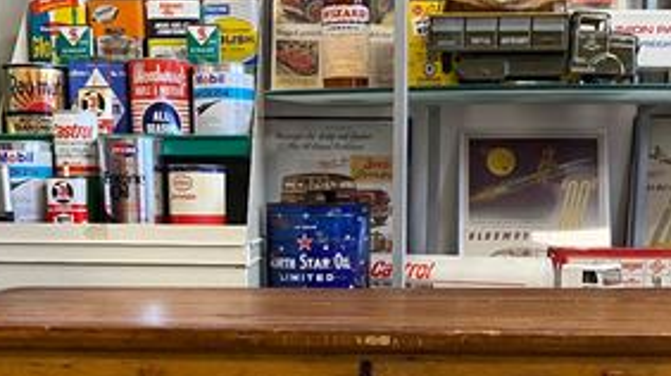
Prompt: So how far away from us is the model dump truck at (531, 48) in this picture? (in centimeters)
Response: around 282.4 cm

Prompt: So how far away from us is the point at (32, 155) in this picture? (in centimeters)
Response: around 279.4 cm

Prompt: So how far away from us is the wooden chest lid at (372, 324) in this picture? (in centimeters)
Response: around 216.1 cm

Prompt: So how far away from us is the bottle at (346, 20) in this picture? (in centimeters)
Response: around 296.5 cm

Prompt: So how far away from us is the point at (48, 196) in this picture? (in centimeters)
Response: around 279.5 cm

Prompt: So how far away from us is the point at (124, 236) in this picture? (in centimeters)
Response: around 277.5 cm

